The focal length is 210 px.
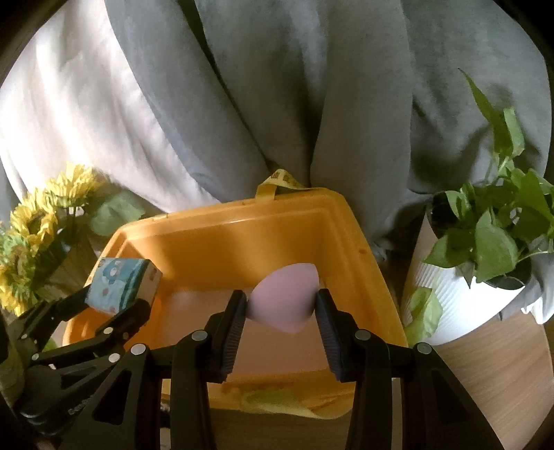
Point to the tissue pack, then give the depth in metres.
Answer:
(121, 286), 0.132 metres

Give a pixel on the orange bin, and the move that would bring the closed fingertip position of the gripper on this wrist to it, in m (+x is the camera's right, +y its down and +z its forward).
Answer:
(215, 235), offset (-0.075, -0.039, 0.107)

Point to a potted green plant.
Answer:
(485, 242)

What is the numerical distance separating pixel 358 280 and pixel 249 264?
0.155 m

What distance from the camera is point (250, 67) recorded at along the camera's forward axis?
5.91 inches

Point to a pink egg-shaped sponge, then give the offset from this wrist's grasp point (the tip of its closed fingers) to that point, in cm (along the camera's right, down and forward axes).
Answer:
(282, 301), offset (0.0, -0.2, -1.7)

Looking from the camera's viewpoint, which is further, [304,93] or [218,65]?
[304,93]

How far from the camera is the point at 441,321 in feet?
0.501

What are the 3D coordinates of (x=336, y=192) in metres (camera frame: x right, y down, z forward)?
(0.059, -0.048, 0.217)

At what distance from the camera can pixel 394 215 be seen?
0.876 ft

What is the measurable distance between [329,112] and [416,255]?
159 millimetres

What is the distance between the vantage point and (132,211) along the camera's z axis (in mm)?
243

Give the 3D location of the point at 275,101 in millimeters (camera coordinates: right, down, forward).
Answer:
(-5, -137, 182)

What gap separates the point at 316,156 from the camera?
21.3cm

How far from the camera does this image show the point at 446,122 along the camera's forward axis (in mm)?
167

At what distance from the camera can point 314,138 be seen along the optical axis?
0.221 m

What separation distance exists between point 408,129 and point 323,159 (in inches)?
3.72

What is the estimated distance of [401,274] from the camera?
0.285m

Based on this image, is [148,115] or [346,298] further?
[148,115]

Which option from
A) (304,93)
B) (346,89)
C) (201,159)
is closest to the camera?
(346,89)

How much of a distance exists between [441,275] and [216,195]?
1.073 feet
